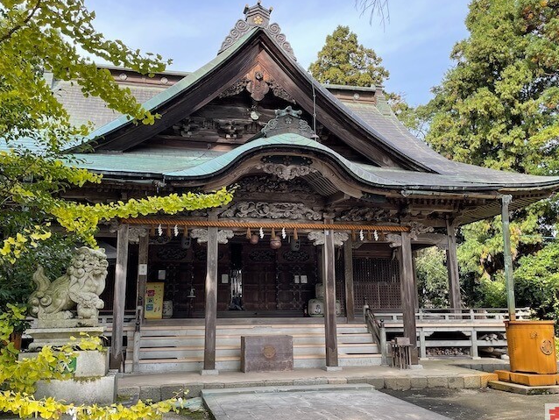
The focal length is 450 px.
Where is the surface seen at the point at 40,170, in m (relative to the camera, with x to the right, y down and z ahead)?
(-2.21, -0.37, 4.05)

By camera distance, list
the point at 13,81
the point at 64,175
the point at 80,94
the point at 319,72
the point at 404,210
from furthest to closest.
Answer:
1. the point at 319,72
2. the point at 80,94
3. the point at 404,210
4. the point at 64,175
5. the point at 13,81

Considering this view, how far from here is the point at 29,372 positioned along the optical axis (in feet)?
8.54

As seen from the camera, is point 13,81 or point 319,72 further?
point 319,72

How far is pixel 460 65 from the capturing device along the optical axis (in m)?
23.8

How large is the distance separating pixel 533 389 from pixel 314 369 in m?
4.05

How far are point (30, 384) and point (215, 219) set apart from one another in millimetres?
6715

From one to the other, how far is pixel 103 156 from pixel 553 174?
17.7 meters

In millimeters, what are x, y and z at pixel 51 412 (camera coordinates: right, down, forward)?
(-1139, 1010, 2182)

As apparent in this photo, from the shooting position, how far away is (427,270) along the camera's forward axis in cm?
2536

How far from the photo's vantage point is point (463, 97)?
911 inches

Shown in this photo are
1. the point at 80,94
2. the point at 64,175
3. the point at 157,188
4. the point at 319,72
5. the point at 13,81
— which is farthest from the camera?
the point at 319,72

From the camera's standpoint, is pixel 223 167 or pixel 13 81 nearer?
pixel 13 81

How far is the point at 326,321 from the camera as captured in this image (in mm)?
9577

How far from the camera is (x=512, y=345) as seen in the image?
8.79 meters

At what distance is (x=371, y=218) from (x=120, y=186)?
5.53 metres

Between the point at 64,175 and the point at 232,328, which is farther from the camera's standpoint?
the point at 232,328

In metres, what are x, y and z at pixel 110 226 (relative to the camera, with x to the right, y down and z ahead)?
(-3.44, 0.34, 8.96)

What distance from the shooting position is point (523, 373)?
8621 millimetres

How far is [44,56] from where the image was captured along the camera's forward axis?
250 centimetres

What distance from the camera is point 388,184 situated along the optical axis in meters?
9.28

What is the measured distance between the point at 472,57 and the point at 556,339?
14.0 m

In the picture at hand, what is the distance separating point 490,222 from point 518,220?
3.75 ft
